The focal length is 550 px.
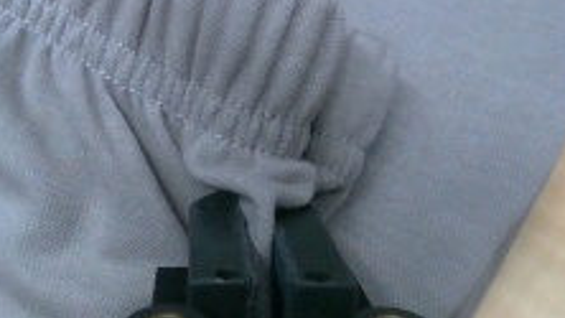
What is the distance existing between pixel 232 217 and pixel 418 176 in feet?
0.121

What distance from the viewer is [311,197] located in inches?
4.10

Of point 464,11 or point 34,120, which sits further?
point 464,11

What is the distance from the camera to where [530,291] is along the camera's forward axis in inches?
4.60

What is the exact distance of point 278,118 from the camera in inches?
3.90

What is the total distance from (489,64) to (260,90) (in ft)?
0.171

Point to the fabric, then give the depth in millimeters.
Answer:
(263, 209), 95 millimeters

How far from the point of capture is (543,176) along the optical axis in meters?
0.114

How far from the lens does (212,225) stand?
89mm

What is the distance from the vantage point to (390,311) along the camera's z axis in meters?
0.077

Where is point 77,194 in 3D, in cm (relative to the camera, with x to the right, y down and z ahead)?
(-3.7, 0.6, 9.6)

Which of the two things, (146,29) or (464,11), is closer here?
(146,29)

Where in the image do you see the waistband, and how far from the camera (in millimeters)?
(164, 13), 98 millimeters

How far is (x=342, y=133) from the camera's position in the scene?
0.347 feet

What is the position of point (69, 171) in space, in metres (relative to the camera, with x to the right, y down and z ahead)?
(-0.039, 0.002, 0.096)

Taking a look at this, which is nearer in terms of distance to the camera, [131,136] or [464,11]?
[131,136]

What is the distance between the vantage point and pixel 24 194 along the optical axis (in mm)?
94

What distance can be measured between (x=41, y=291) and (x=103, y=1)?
0.053 meters
